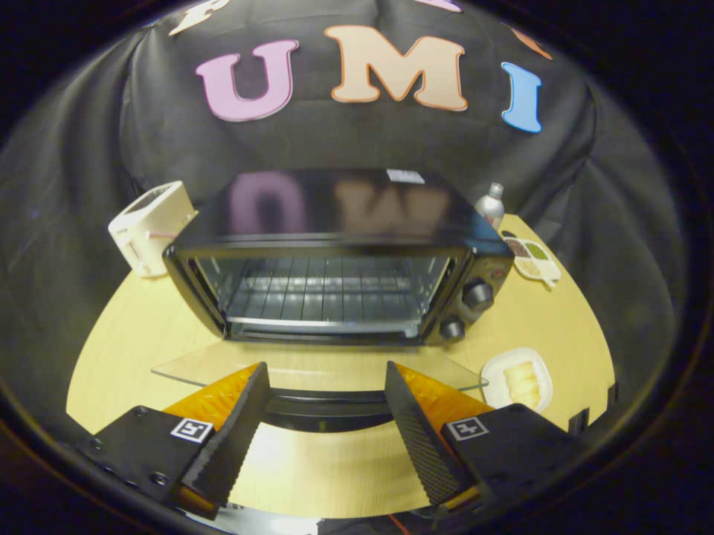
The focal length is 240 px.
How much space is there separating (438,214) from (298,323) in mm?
228

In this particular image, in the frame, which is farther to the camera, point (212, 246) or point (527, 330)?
point (527, 330)

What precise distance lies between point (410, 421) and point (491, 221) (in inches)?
18.56

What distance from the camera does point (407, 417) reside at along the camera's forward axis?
0.09m

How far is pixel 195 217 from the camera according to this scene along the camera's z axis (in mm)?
230

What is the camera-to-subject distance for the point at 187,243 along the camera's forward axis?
0.627 feet

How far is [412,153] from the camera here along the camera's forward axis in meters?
0.58

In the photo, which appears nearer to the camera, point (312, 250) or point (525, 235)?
point (312, 250)

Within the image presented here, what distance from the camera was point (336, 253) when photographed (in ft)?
0.66

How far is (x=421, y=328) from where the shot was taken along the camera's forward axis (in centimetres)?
30.1

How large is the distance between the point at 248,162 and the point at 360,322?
0.59m

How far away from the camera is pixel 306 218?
0.742ft

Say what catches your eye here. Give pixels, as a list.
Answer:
- white plate (542, 370)
- oven (335, 260)

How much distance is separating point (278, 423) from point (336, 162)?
0.66 metres

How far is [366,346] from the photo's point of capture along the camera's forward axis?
32.6 centimetres

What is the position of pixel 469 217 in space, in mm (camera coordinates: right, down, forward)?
(129, -66, 252)

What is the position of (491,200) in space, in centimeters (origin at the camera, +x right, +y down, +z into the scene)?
(27.8, -15.9, 42.8)

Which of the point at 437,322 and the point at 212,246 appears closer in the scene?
the point at 212,246
